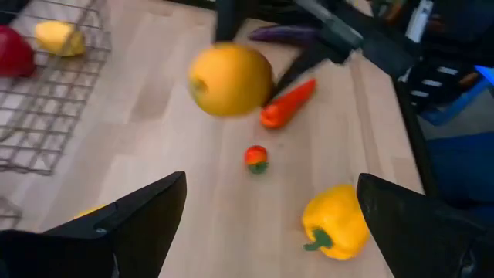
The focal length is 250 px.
the yellow pepper at column 333, row 222 left-right relation to gripper = right
viewer distance to the yellow pepper at column 333, row 222 (centimeters) = 27
